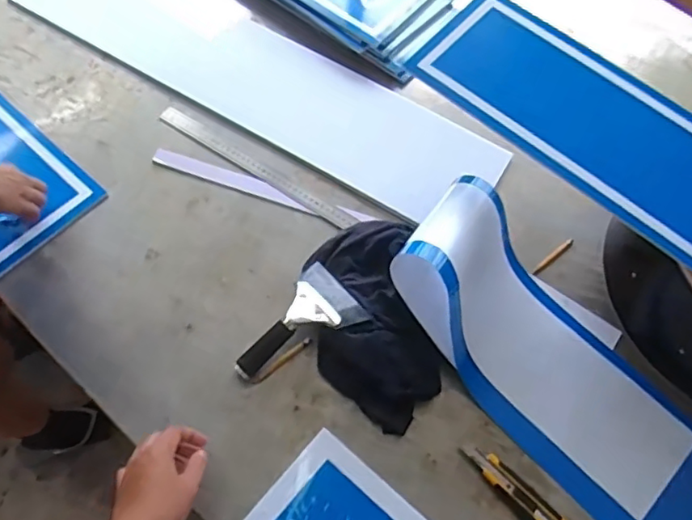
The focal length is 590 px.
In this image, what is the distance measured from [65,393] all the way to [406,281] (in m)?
0.972

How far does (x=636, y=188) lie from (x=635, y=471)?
0.416m

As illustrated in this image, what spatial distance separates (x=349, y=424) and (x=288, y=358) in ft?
0.390

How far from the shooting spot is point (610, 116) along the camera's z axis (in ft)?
2.932

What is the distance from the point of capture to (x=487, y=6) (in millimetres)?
849

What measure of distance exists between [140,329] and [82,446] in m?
0.737

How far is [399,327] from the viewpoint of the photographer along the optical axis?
30.44 inches

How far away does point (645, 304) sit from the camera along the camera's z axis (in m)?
0.823

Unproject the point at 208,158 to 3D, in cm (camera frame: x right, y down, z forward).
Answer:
(-21.7, -16.0, 93.0)

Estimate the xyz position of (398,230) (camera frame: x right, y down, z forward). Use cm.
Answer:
(7.2, -4.0, 82.2)

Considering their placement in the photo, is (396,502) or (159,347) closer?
(396,502)

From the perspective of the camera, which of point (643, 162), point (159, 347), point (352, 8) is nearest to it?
point (159, 347)

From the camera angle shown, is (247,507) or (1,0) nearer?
(247,507)

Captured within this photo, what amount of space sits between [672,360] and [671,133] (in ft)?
1.071

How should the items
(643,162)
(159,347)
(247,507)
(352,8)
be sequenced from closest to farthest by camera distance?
1. (247,507)
2. (159,347)
3. (643,162)
4. (352,8)

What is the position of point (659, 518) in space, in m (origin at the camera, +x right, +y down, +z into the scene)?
(0.389, 0.321, 0.739)

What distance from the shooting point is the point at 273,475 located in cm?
72.6

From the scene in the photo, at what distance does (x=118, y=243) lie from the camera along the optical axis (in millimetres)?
851

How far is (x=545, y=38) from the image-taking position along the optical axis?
0.863m

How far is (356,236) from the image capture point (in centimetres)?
82.7

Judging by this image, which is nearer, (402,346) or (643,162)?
(402,346)

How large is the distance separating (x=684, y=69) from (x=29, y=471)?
1610 mm

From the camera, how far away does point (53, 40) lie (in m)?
1.021
